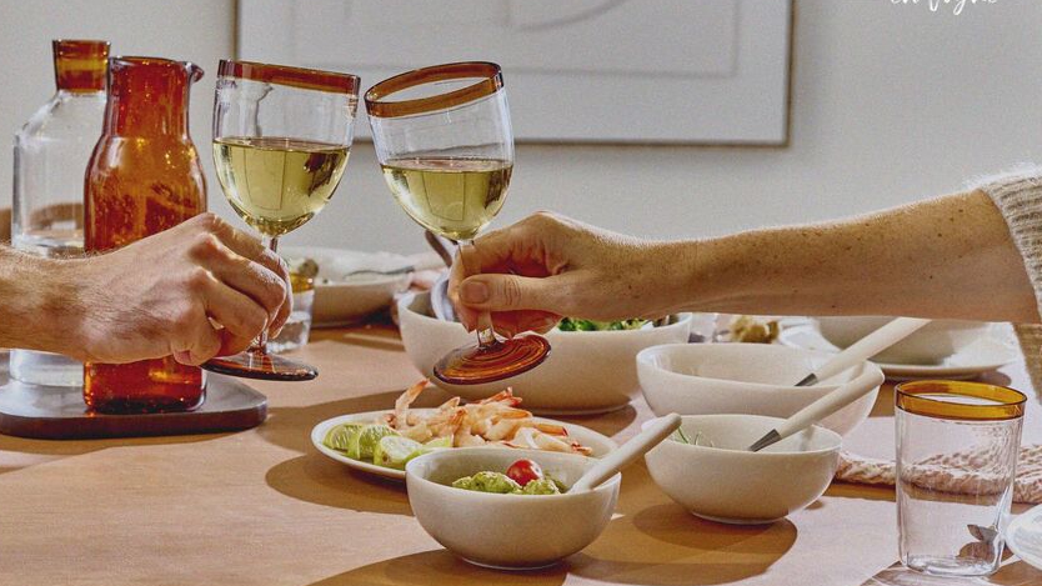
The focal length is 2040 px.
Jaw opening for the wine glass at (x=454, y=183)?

Around 0.07m, I'd say.

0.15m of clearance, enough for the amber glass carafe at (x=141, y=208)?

Yes.

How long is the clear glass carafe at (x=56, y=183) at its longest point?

It comes to about 0.27m.

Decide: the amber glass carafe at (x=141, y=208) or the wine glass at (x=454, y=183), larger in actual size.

It's the amber glass carafe.

